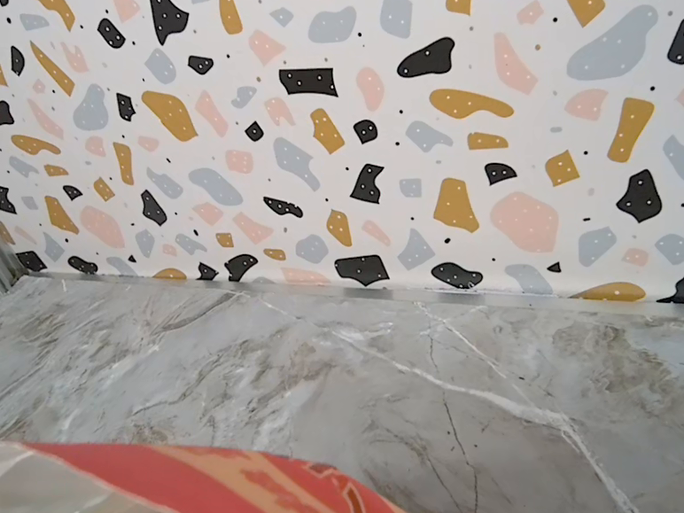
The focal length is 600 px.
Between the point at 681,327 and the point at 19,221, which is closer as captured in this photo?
the point at 681,327

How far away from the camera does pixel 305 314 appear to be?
0.595m

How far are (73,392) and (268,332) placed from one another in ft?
0.658

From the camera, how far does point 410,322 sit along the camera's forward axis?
0.549 meters

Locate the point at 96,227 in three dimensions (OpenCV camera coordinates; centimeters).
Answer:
(-30.5, -3.4, 73.4)

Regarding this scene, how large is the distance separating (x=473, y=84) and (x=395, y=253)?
18.5 centimetres

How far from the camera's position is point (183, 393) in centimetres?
54.9

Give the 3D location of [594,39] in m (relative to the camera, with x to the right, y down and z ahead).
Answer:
(0.180, -0.145, 0.427)

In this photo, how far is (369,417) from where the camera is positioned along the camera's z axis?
47.5 cm

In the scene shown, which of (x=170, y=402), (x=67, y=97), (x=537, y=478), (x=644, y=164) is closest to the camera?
(x=537, y=478)

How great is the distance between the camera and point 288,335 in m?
0.575

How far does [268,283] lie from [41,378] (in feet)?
0.829

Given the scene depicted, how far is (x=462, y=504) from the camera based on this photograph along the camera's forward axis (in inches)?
15.75

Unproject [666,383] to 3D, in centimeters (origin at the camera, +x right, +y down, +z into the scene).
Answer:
(23.6, 8.6, 43.5)

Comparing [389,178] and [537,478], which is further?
[389,178]

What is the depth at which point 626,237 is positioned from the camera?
504 mm

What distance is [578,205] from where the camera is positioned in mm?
503

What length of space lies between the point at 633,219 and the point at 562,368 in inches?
5.23

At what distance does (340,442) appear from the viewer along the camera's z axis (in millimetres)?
464

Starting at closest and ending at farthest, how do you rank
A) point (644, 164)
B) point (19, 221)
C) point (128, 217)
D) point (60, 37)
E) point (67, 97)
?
point (644, 164), point (60, 37), point (67, 97), point (128, 217), point (19, 221)

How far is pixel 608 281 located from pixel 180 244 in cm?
46.1

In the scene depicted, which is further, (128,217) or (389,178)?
(128,217)

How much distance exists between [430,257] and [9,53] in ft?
1.570
